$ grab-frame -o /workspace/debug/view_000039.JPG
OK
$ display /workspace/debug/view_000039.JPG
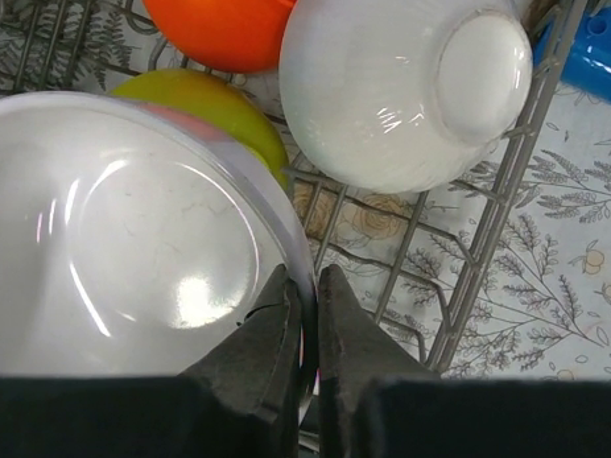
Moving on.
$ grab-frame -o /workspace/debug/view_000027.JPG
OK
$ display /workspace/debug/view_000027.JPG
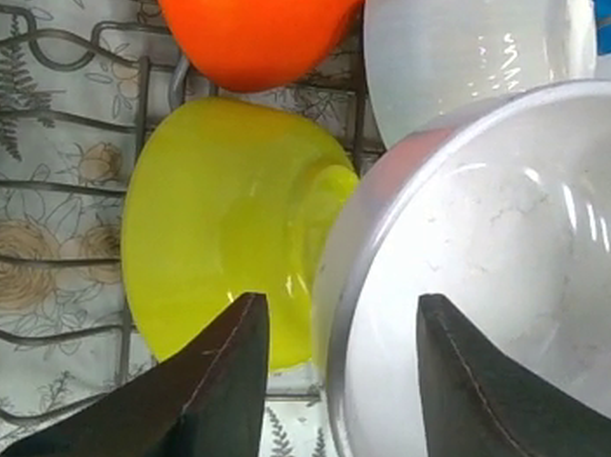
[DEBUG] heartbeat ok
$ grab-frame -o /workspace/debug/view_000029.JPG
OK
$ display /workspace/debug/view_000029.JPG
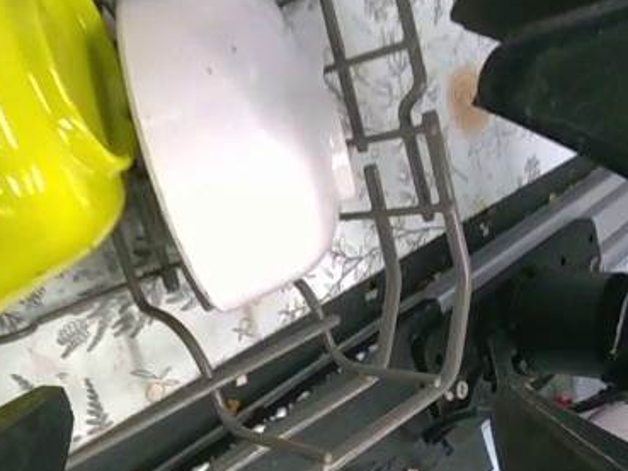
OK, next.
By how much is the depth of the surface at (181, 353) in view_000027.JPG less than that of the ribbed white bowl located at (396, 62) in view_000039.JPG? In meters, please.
0.107
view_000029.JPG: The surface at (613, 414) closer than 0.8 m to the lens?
Yes.
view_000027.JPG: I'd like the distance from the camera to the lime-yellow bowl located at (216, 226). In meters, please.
0.246
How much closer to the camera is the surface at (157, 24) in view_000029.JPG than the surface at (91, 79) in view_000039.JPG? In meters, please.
0.147
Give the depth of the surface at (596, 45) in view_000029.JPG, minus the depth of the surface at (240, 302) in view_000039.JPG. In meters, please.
-0.028
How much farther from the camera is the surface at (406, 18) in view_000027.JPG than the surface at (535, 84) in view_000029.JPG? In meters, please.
0.115
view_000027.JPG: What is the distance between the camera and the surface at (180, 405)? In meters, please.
0.088
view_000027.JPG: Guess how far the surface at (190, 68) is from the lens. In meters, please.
0.341
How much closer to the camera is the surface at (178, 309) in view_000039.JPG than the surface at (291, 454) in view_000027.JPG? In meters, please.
0.176
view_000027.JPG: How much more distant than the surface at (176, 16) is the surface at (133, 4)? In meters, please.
0.072
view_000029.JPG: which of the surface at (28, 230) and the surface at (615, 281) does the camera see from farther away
surface at (615, 281)
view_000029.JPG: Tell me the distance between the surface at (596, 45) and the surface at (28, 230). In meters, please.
0.128
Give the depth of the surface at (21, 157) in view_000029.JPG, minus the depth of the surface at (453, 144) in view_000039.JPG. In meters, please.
-0.069
